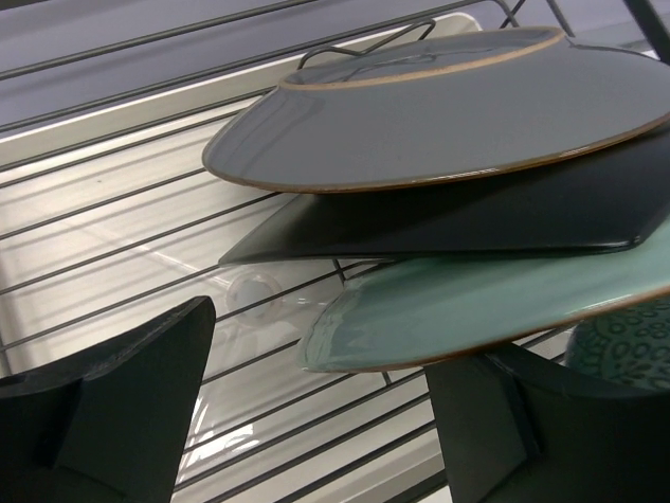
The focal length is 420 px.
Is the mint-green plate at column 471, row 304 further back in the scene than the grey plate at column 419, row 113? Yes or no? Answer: No
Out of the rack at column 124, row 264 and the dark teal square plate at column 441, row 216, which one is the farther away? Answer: The rack
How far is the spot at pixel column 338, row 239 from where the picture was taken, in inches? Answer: 4.8 inches
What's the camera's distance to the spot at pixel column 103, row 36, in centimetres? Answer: 26.3 centimetres
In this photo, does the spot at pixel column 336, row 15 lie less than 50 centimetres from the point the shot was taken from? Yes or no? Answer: Yes
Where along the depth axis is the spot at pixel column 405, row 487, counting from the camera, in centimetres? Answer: 25.2 centimetres
